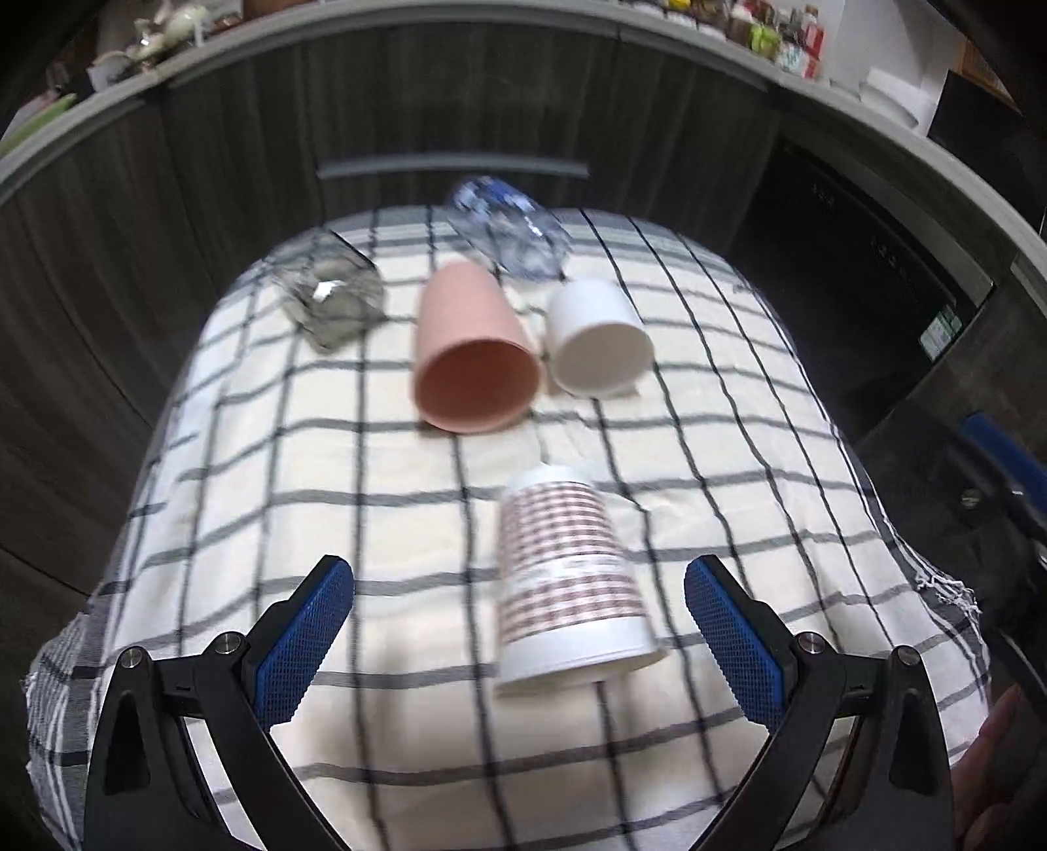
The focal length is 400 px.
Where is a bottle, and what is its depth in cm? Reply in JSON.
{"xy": [508, 226], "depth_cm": 29.8}
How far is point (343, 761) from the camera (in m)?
0.135
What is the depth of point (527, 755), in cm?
14.9
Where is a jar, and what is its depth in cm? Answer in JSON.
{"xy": [330, 296], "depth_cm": 23.8}
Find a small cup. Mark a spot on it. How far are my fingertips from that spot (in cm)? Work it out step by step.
Where the fingertips would meet: at (518, 549), depth ≈ 13.1 cm
Small cup: at (599, 337), depth ≈ 23.0 cm
Ahead = object depth - fingertip depth = 23.0 - 13.1 = 9.9 cm
Right of the fingertips ≈ 4.8 cm
Down from the fingertips ≈ -9.8 cm
Distance = sqrt(ahead^2 + right^2 + down^2) = sqrt(9.9^2 + 4.8^2 + (-9.8)^2) = 14.7 cm
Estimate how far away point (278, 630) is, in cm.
6.9
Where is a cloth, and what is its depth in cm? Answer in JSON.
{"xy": [339, 497], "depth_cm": 21.2}
